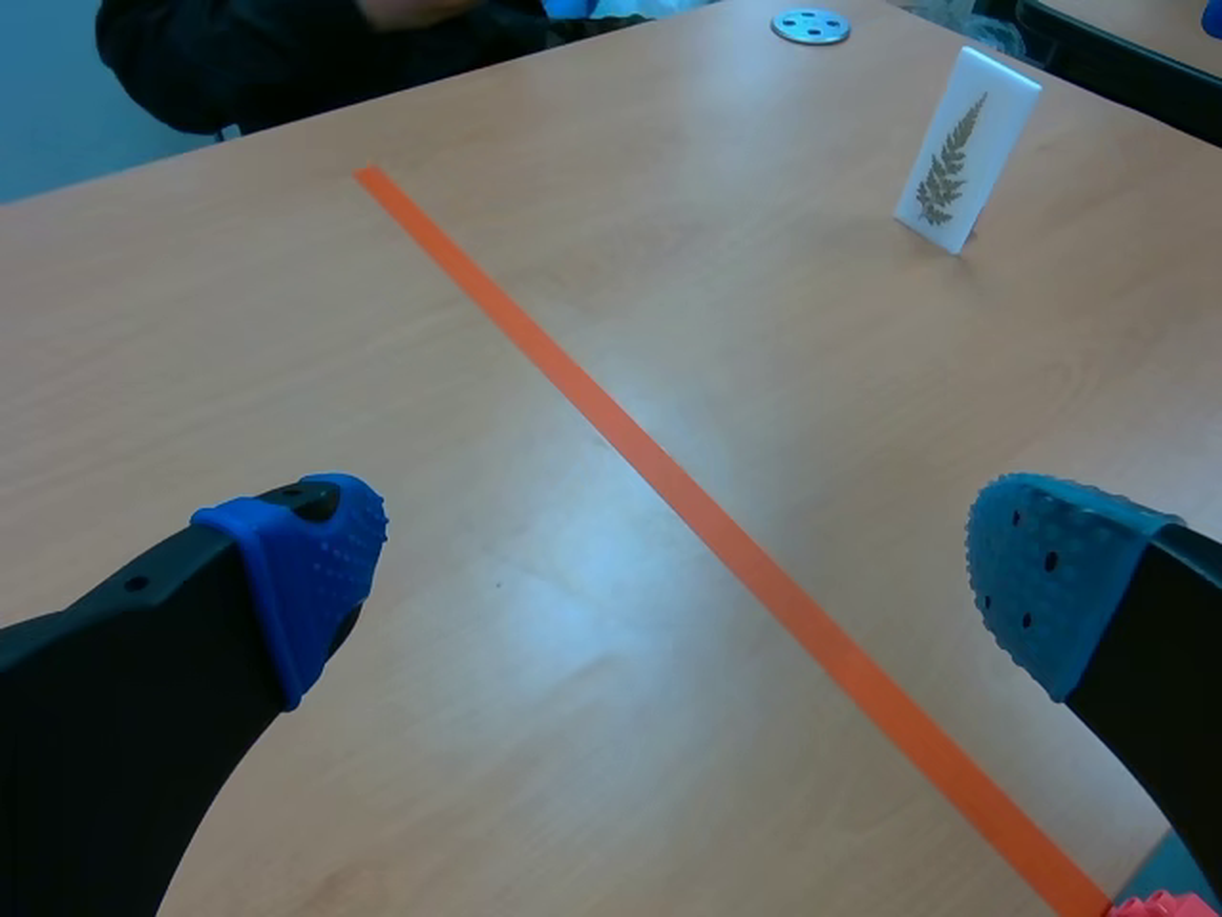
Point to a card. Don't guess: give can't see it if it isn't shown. (965, 151)
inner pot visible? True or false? false
